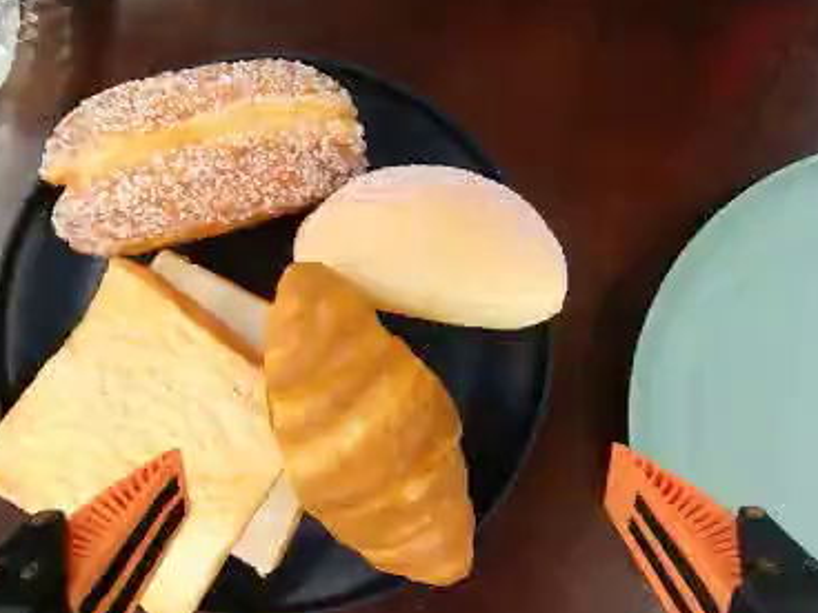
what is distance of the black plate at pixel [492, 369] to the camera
25.0cm
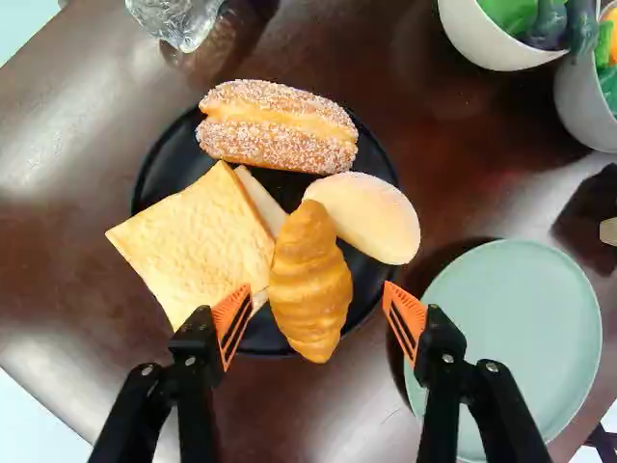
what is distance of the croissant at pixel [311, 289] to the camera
16.6cm
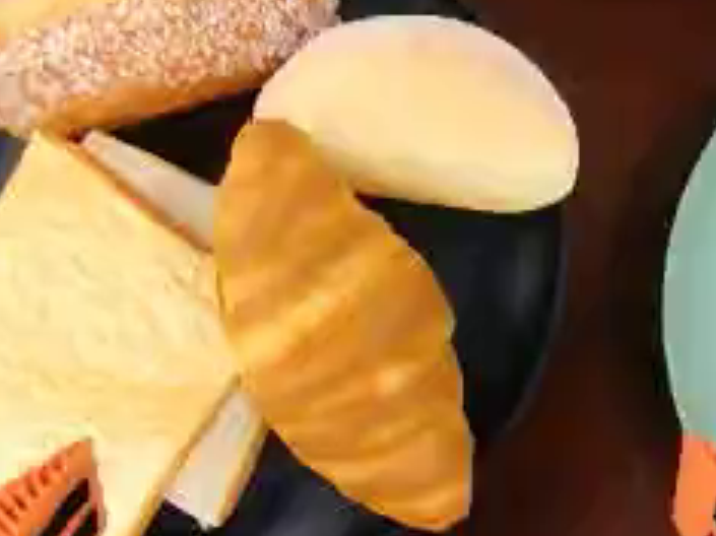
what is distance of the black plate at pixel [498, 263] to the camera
27.9cm
